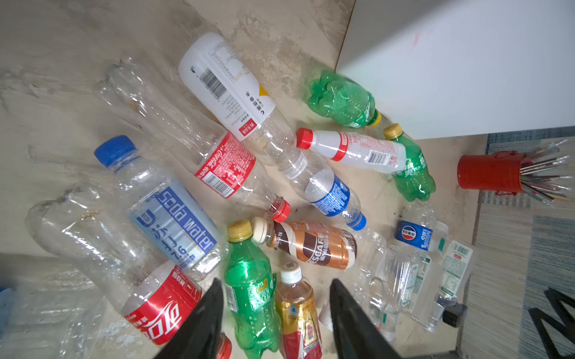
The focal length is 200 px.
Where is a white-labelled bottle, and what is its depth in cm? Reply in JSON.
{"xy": [356, 150], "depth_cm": 31.7}
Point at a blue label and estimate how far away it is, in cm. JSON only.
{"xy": [414, 234], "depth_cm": 40.5}
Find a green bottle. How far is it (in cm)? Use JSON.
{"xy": [340, 100], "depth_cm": 29.3}
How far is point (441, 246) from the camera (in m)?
0.441
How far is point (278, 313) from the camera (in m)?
0.273
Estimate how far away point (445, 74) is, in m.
0.271
